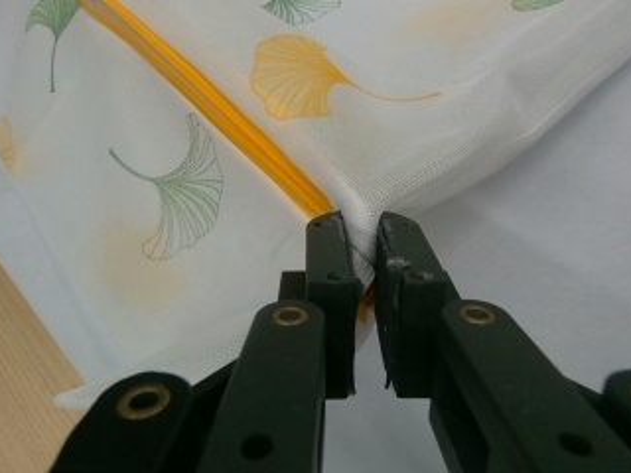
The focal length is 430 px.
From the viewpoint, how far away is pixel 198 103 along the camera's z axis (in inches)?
7.10

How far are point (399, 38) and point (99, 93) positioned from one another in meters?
0.150

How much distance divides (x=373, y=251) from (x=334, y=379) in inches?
1.30

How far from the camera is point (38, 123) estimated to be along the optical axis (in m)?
0.234

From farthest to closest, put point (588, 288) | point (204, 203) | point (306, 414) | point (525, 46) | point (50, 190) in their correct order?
point (50, 190) > point (204, 203) > point (525, 46) > point (588, 288) > point (306, 414)

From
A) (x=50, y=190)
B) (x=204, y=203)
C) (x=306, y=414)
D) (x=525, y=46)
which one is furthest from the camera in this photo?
(x=50, y=190)

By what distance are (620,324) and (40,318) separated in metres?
0.216

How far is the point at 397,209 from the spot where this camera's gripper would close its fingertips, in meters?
0.016

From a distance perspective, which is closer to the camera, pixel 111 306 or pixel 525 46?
pixel 525 46

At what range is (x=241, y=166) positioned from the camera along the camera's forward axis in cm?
17.4

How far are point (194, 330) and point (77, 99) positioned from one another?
0.145m

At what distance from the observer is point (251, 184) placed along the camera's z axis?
0.172m

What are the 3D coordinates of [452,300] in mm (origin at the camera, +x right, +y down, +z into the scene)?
(24, 11, 73)

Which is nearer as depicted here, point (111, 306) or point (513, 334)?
point (513, 334)

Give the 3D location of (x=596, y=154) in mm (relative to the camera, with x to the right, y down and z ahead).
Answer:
(96, -28, 141)

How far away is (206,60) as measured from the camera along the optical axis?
16.9 cm

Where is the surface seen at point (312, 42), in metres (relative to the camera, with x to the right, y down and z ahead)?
(-0.001, -0.085, 0.186)

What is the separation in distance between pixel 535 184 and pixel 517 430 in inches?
4.58

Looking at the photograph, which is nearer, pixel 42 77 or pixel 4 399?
pixel 4 399

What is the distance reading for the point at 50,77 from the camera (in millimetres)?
239

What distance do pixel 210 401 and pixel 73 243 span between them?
16.4 cm

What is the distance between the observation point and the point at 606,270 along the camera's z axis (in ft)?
0.416

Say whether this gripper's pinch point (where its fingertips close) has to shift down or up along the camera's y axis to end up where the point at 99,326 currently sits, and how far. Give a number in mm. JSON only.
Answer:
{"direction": "down", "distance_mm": 30}

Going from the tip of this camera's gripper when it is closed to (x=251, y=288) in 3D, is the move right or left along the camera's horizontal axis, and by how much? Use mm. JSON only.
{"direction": "left", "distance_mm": 38}

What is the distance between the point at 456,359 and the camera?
64mm

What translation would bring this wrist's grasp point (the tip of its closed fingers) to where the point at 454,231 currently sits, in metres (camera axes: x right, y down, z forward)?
(0.034, -0.008, 0.034)

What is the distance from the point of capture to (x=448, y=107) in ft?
0.451
